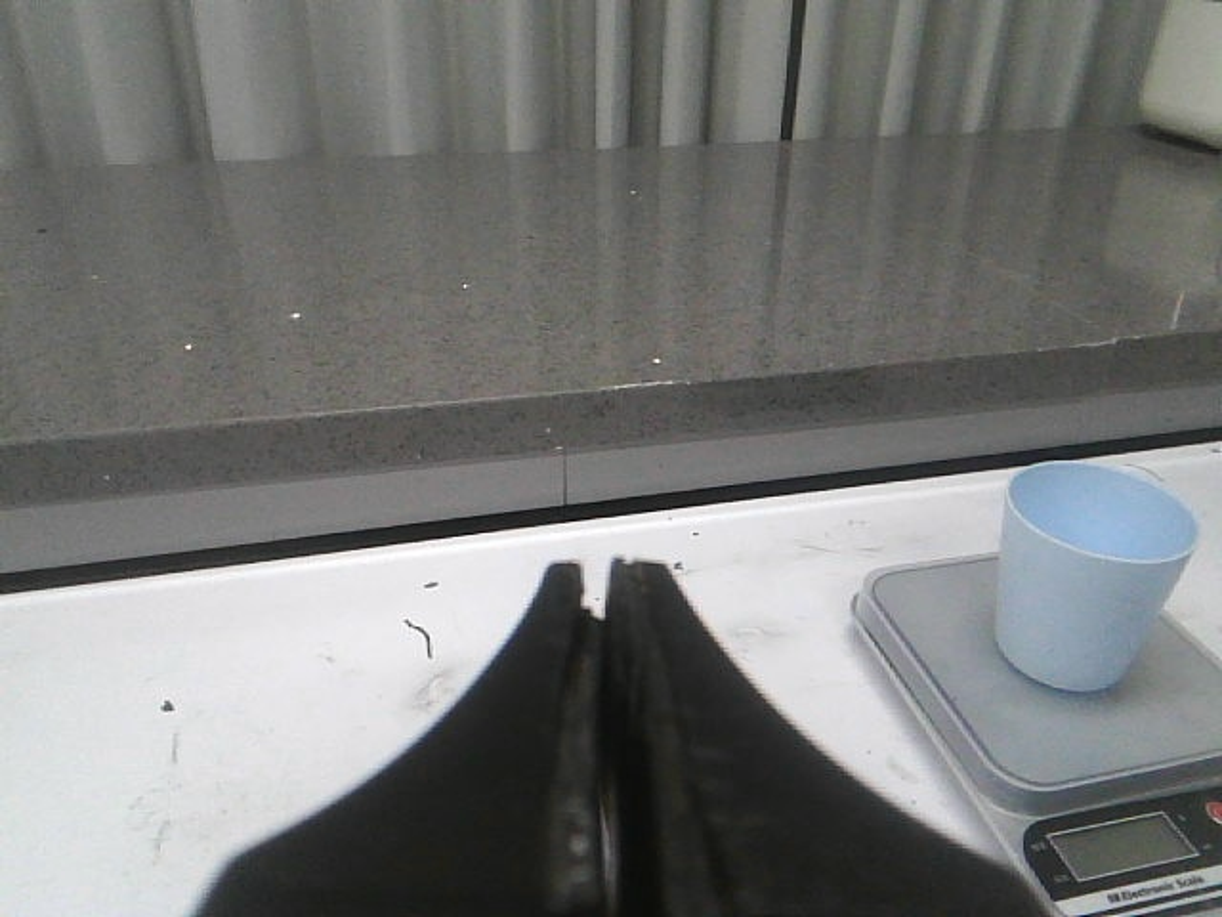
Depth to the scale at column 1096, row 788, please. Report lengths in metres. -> 0.383m
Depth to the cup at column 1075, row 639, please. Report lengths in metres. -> 0.401m
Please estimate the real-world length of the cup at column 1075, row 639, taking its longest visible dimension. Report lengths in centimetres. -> 10.2cm
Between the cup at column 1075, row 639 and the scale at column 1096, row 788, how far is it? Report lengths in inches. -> 2.3in
